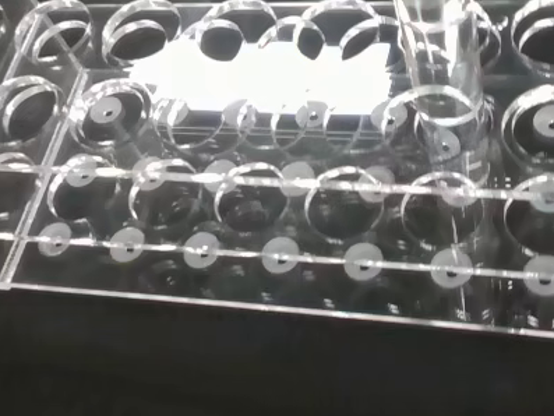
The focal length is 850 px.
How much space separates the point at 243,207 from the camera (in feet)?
0.786

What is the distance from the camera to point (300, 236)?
23.0cm

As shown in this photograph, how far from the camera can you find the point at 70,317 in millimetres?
247

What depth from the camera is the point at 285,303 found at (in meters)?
0.233

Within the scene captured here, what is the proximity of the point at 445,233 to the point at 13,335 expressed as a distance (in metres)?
0.126

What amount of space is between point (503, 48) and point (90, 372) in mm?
138

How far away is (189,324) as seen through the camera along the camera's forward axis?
0.237 metres

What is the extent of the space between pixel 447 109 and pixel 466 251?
43mm

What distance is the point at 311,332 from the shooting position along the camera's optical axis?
0.745 feet

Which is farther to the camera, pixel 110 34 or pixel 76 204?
pixel 76 204

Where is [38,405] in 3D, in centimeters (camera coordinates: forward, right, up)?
(23.6, -6.4, -5.3)

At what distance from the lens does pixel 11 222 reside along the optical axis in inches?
9.30

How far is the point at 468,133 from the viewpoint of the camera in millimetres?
195

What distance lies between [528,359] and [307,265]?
6.3cm

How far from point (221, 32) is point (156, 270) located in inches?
2.88

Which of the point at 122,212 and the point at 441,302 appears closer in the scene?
the point at 441,302

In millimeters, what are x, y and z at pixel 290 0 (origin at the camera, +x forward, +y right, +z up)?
(201, 3, 49)

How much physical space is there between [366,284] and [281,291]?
24mm

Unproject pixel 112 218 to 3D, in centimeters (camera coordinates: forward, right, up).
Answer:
(24.5, -4.7, -0.3)

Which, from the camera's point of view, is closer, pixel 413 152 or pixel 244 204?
pixel 413 152

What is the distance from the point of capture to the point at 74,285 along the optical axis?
0.252 meters
